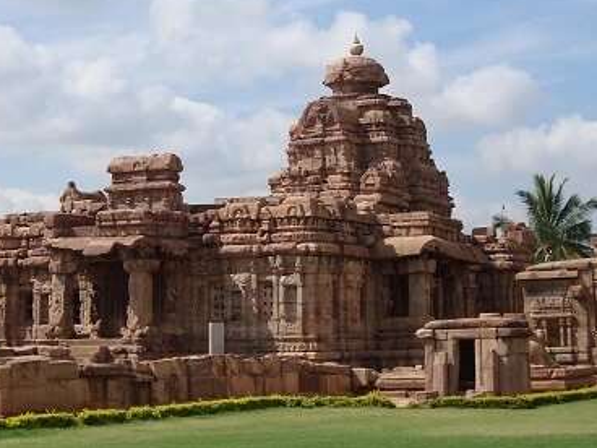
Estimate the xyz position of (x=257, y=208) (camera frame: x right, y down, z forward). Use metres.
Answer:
(-1.10, -0.41, 36.49)

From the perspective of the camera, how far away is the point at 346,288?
36.8 meters

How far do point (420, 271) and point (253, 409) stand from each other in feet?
46.7

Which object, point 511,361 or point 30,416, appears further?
point 511,361

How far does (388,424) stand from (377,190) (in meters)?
22.9

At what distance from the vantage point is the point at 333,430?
18.5 m

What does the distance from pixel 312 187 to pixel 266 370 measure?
17124mm

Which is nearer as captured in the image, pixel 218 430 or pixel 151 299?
pixel 218 430

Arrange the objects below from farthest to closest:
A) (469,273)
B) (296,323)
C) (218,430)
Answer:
(469,273), (296,323), (218,430)

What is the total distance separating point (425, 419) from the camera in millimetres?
21116

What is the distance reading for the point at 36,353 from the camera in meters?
28.5

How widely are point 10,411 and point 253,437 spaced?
471cm

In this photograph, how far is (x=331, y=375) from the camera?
30.0 m

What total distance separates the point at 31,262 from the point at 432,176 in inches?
547

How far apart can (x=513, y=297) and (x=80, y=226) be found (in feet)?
49.1

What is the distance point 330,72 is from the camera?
48.4 meters

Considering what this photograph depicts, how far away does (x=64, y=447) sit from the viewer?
16183 millimetres

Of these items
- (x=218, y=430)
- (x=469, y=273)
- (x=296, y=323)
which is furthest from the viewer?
(x=469, y=273)

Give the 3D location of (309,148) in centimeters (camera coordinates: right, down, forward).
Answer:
(35, -249, 4549)

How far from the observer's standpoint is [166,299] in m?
38.0

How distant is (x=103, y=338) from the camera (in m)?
38.8

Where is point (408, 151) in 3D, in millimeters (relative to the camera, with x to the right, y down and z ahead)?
(3655, -2412, 46201)
